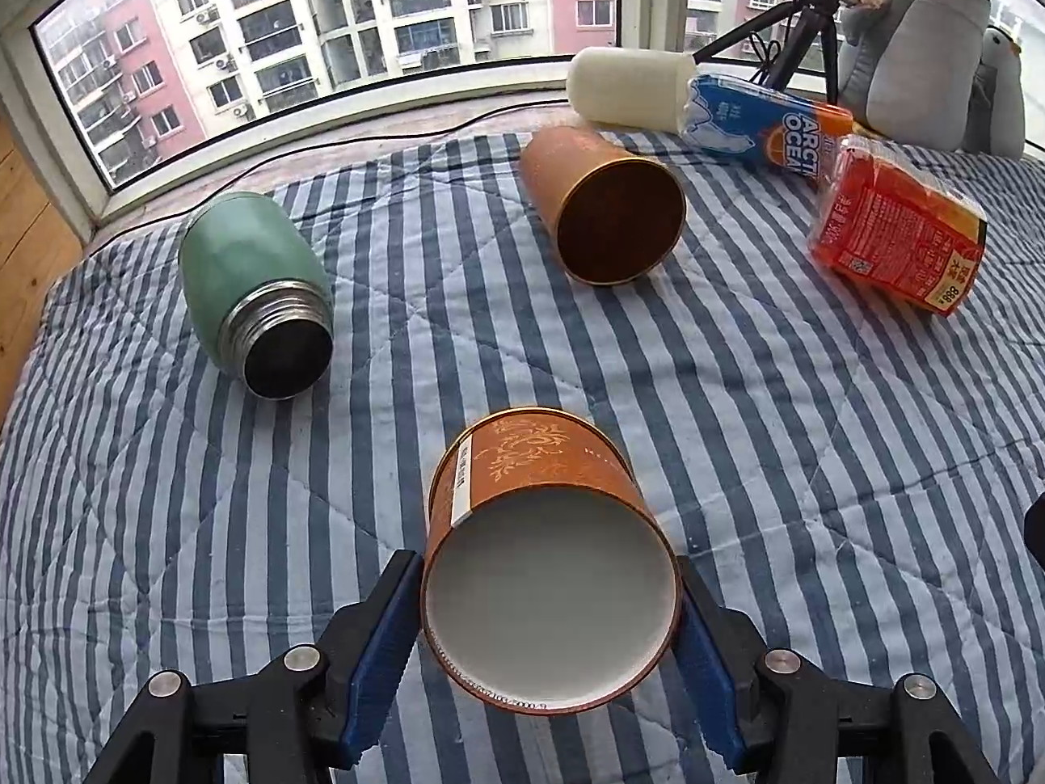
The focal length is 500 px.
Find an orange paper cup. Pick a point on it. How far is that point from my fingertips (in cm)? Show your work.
Where the fingertips would meet: at (542, 558), depth ~ 13.1 cm
Orange paper cup: at (541, 517), depth ~ 9.7 cm
Ahead = object depth - fingertip depth = 9.7 - 13.1 = -3.4 cm
Right of the fingertips ~ 0.0 cm
Down from the fingertips ~ -1.7 cm
Distance = sqrt(ahead**2 + right**2 + down**2) = sqrt((-3.4)**2 + 0.0**2 + (-1.7)**2) = 3.8 cm
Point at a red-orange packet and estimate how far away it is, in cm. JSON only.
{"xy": [897, 233], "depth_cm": 19.9}
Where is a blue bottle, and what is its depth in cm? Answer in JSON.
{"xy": [768, 116], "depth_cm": 27.6}
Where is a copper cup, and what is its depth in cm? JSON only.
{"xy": [606, 201], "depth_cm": 24.8}
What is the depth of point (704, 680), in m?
0.082
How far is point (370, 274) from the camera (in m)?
0.271
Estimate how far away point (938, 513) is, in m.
0.181
